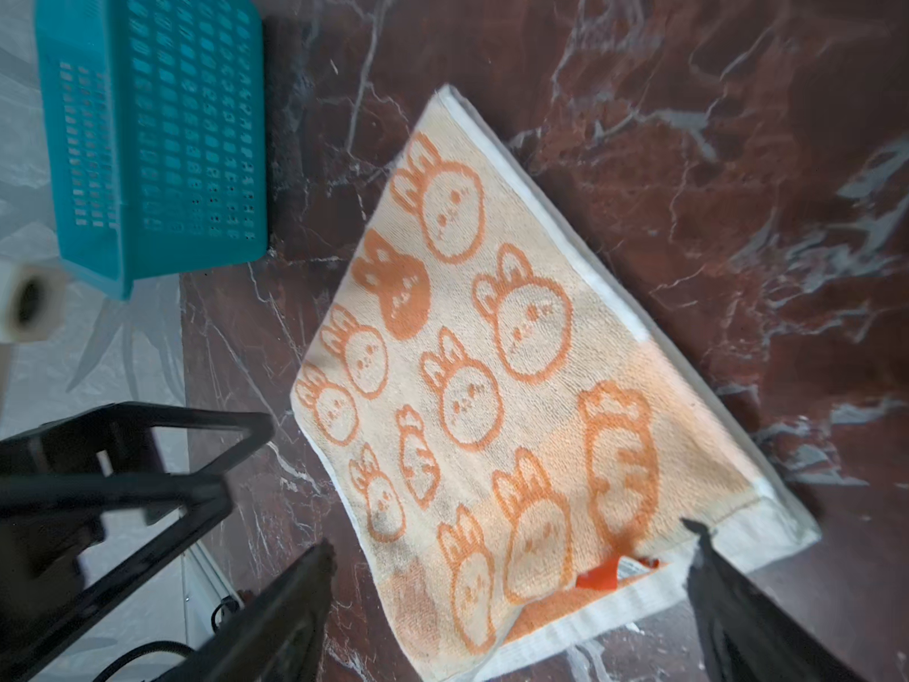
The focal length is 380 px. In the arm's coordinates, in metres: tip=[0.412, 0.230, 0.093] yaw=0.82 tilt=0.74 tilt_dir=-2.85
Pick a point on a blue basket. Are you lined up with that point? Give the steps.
Blue basket: pixel (150, 69)
Going straight down, the gripper lands at: (628, 450)
Error right in the image ≈ -0.299 m
Error up in the image ≈ 0.200 m
Image right, in the arm's axes = (cos(yaw), sin(yaw)) = (cos(0.82), sin(0.82)) = (0.682, 0.731)
Image up, in the arm's axes = (-sin(yaw), cos(yaw)) = (-0.731, 0.682)
Move = error right × image right + error up × image up = -0.299 × (0.682, 0.731) + 0.200 × (-0.731, 0.682) = (-0.350, -0.082) m
New position = tip + move = (0.412, 0.230) + (-0.350, -0.082) = (0.062, 0.148) m
Length of the move = √((-0.350)² + (-0.082)²) = 0.359 m
Lined up (within 0.02 m)? 0.359 ≥ 0.02, so no
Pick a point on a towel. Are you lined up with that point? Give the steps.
Towel: pixel (521, 436)
Going straight down, the gripper lands at: (628, 450)
Error right in the image ≈ -0.056 m
Error up in the image ≈ -0.007 m (as if seen from straight overhead; perspective puts the point's pixel above the landing spot)
Image right, in the arm's axes = (cos(yaw), sin(yaw)) = (cos(0.82), sin(0.82)) = (0.682, 0.731)
Image up, in the arm's axes = (-sin(yaw), cos(yaw)) = (-0.731, 0.682)
Move = error right × image right + error up × image up = -0.056 × (0.682, 0.731) + (-0.007) × (-0.731, 0.682) = (-0.033, -0.046) m
New position = tip + move = (0.412, 0.230) + (-0.033, -0.046) = (0.379, 0.184) m
Length of the move = √((-0.033)² + (-0.046)²) = 0.057 m
Lined up (within 0.02 m)? 0.057 ≥ 0.02, so no
